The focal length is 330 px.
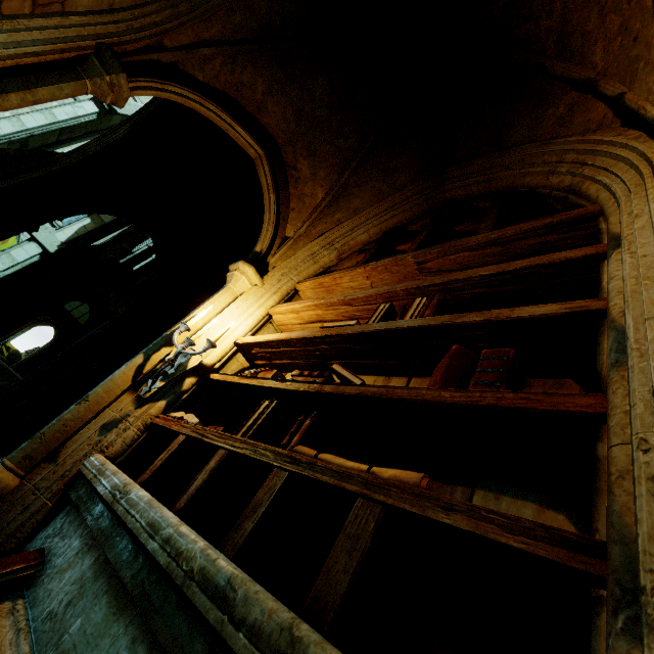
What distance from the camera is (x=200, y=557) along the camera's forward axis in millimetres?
1272

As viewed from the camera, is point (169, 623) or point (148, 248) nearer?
point (169, 623)

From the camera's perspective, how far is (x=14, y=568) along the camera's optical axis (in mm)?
1878

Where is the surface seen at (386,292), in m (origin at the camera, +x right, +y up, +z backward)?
(0.50, 0.28, -2.72)

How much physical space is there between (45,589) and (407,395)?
227 cm

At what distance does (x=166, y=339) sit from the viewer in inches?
133

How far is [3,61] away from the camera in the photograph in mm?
2555

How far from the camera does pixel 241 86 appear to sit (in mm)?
4227

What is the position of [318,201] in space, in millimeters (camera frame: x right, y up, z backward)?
(-129, 1862, -4863)

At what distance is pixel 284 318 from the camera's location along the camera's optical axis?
384 cm

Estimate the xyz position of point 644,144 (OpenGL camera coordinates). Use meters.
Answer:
(1.87, 1.07, -1.93)

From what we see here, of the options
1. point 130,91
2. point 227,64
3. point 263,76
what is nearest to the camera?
point 130,91

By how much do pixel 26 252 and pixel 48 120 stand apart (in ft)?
19.6

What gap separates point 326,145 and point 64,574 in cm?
528

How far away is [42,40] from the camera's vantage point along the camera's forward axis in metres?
2.71

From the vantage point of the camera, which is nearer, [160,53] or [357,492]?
[357,492]

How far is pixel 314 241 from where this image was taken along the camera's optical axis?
4508 millimetres

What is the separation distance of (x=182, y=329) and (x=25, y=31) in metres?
2.63

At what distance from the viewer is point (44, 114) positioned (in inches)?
539

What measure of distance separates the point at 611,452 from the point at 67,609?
8.00 ft

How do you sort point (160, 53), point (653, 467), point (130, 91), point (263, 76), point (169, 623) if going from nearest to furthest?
point (653, 467) → point (169, 623) → point (130, 91) → point (160, 53) → point (263, 76)

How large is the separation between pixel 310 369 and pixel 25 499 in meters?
2.36

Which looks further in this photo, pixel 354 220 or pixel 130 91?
pixel 354 220
